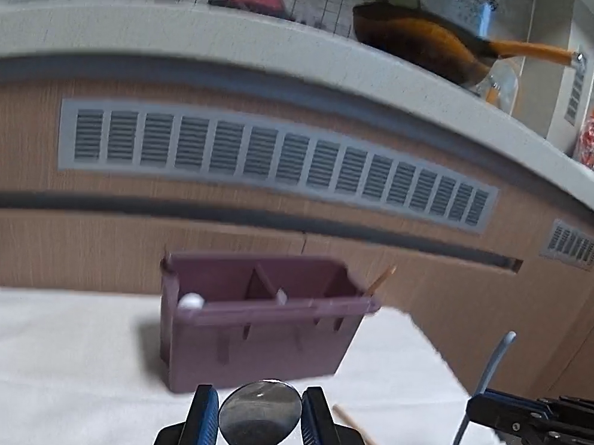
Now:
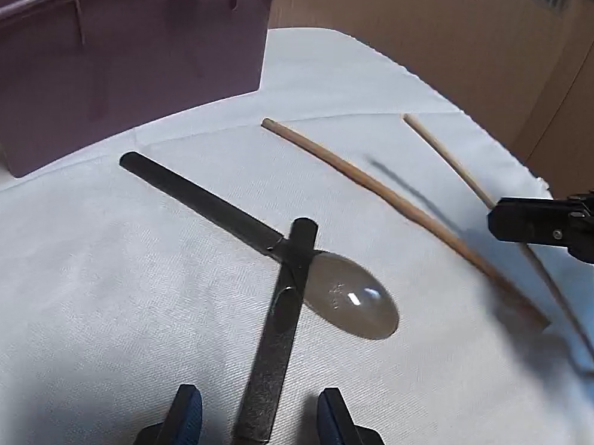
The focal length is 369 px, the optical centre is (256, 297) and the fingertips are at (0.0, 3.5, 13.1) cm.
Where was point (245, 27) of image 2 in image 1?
[340, 339]
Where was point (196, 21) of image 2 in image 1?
[312, 334]
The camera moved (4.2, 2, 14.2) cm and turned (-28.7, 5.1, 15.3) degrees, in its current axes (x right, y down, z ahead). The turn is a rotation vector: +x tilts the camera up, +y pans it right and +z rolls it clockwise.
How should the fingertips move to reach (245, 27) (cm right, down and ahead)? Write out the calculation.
Same point in image 1: (340, 339)
Lens distortion: too large to triangulate
Depth by eye ≈ 18.4 cm
Right of the camera ≈ -0.7 cm
Down from the camera ≈ -16.8 cm
From the fingertips = (right, down, depth) − fingertips = (-0.7, -16.8, 18.4) − (0.0, 3.5, 13.1) = (-0.7, -20.3, 5.3) cm
Would the fingertips close on that exact spot? no
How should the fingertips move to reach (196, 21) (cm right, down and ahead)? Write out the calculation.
Same point in image 1: (312, 334)
Lens distortion: too large to triangulate
Depth by eye ≈ 16.4 cm
Right of the camera ≈ -3.4 cm
Down from the camera ≈ -15.7 cm
From the fingertips = (right, down, depth) − fingertips = (-3.4, -15.7, 16.4) − (0.0, 3.5, 13.1) = (-3.4, -19.2, 3.3) cm
Would the fingertips close on that exact spot? no
